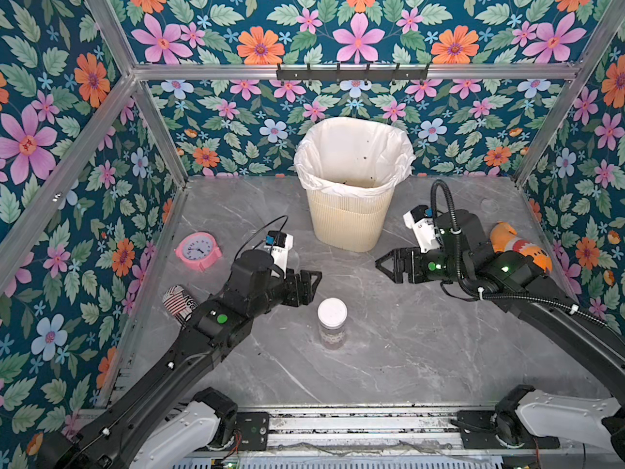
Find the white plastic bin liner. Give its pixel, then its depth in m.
(352, 157), 0.993 m
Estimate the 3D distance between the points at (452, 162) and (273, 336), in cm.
81.2
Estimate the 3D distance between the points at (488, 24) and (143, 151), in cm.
99.6
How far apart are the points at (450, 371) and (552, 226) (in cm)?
58.9
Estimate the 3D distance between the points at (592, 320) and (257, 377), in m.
0.681
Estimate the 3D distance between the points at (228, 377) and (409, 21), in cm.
94.9
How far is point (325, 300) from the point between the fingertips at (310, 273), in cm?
6.7
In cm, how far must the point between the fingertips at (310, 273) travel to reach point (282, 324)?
21.4
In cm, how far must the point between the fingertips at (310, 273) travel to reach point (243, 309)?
22.1
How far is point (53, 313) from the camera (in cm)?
72.1
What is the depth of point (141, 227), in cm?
103.8
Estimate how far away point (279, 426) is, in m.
0.763
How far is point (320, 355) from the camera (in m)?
0.860
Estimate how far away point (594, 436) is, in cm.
50.3
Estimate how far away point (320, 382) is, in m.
0.823
